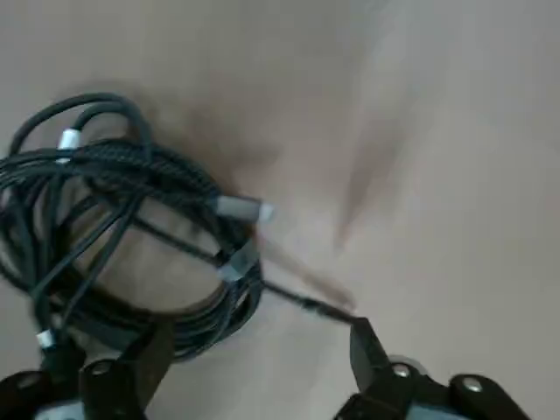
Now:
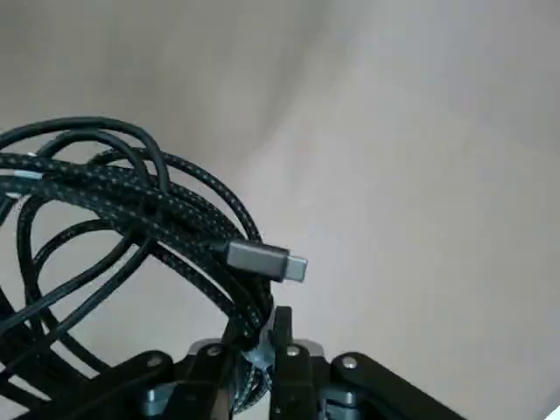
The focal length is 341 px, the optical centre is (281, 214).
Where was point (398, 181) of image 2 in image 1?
[470, 281]
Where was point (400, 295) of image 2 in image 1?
out of view
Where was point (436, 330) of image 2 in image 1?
out of view
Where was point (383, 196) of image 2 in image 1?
[445, 306]
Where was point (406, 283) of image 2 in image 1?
out of view
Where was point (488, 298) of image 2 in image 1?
out of view
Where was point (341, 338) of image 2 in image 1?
out of view
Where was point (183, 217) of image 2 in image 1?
moved
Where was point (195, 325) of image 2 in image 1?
out of view
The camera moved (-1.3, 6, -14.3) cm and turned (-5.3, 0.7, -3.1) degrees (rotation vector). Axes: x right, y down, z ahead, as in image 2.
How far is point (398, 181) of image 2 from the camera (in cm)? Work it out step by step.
Match in image 1: (470, 281)
Lens distortion: small
Without the rotation = (470, 281) rotated by (5.3, -0.7, 3.1) degrees = (459, 258)
Disparity in y = 258 - 181 = 77 px
Pixels from centre = 258 - 214 = 44 px
Depth = (focal length * move down - pixels from centre * move ahead) / disparity = (341 * 6 - 44 * (-14.3)) / 77 = (2046 - (-629.2)) / 77 = 2675.2 / 77 = 34.7 cm
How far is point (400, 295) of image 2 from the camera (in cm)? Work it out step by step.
Match in image 1: out of view, so can't triangulate
Depth ~ 39.2 cm
